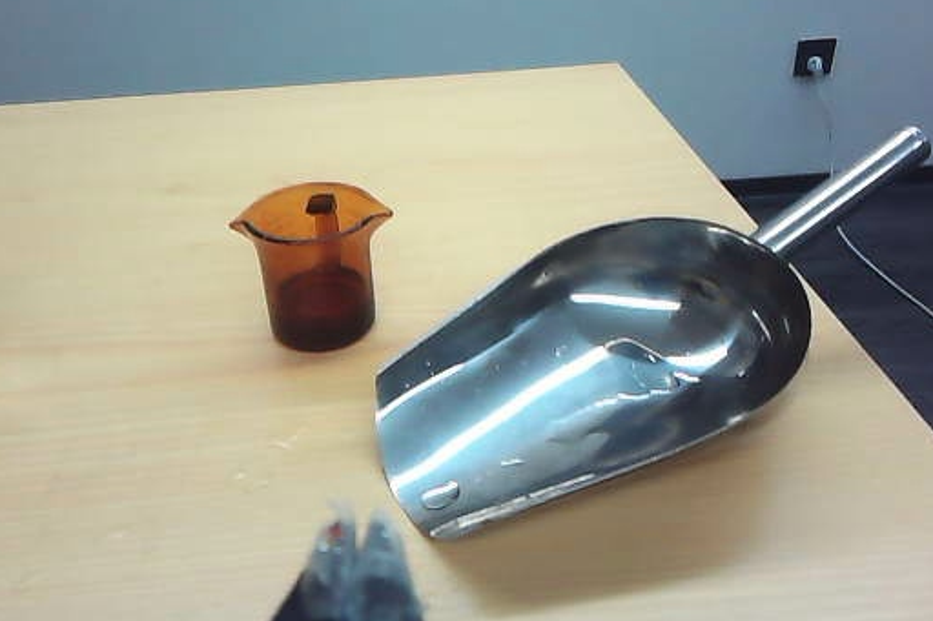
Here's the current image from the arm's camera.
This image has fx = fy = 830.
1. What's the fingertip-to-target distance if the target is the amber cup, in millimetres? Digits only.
283
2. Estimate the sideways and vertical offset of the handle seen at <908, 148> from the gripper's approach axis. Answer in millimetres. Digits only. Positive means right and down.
[213, 88]
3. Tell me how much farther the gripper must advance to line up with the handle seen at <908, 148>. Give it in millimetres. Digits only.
275
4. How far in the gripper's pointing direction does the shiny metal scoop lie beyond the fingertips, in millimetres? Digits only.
208
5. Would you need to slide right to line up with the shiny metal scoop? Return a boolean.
true
